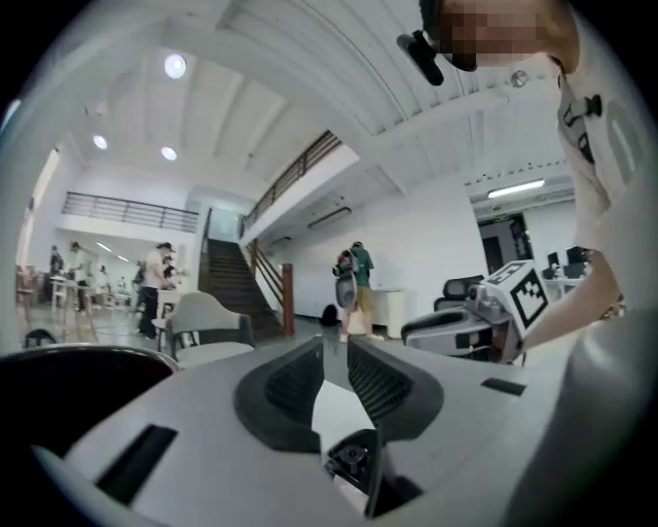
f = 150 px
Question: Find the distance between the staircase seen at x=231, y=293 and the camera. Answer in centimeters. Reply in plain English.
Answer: From the lens, the staircase seen at x=231, y=293 is about 288.0cm away.

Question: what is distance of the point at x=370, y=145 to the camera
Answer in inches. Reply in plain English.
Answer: In this image, the depth of the point at x=370, y=145 is roughly 60.3in.

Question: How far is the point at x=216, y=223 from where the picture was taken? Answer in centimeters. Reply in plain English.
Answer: The point at x=216, y=223 is at a depth of 509.7cm.

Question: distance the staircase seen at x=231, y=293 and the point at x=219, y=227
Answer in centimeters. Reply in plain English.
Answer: The 3D distance between the staircase seen at x=231, y=293 and the point at x=219, y=227 comes to 379.8cm.

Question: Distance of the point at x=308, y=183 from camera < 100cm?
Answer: No

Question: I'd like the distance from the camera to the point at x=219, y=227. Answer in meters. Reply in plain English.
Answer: The z-distance from the camera to the point at x=219, y=227 is 5.167m.

